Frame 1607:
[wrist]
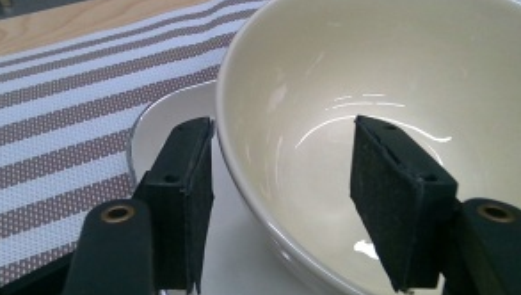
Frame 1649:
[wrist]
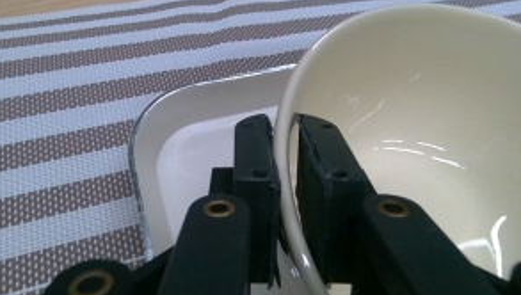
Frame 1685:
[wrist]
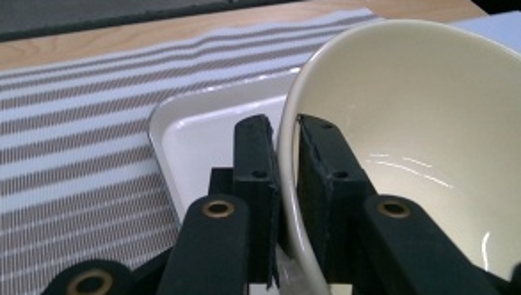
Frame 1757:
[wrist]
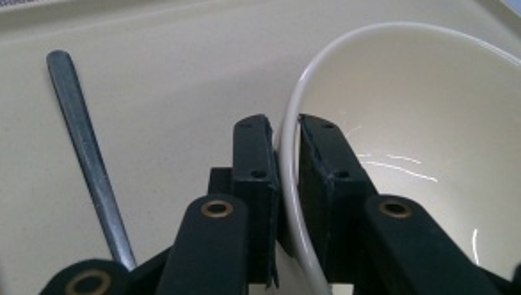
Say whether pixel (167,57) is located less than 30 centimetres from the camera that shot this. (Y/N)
Y
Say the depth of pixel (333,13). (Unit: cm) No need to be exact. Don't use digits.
twenty-three centimetres
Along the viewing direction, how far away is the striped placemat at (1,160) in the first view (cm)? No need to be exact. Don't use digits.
seventeen centimetres
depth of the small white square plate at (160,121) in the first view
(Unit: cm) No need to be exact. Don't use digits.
seventeen centimetres
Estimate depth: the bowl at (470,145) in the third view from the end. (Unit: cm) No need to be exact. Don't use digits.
fifteen centimetres
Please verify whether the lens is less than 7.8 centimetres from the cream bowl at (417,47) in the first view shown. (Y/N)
N
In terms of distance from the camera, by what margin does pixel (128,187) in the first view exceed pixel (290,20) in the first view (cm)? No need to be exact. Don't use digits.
three centimetres
